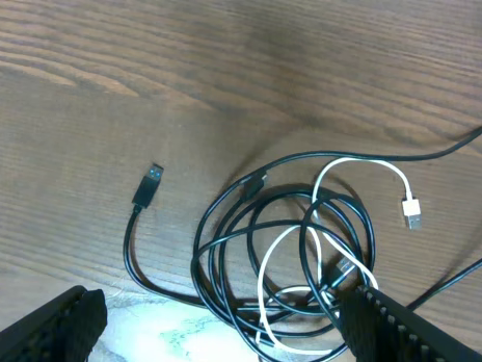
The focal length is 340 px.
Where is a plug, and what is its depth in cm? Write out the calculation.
Pixel: (410, 203)
Edge pixels: (410, 198), (414, 229)
Size in pixels = √((414 − 410)² + (229 − 198)²) = 31 px
Physical size ≈ 2.9 cm
Depth = focal length × physical size / size in pixels = 340 × 2.9 / 31 = 31.8 cm
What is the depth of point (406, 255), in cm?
31.5
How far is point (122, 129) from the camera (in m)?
0.32
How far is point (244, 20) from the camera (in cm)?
33.4
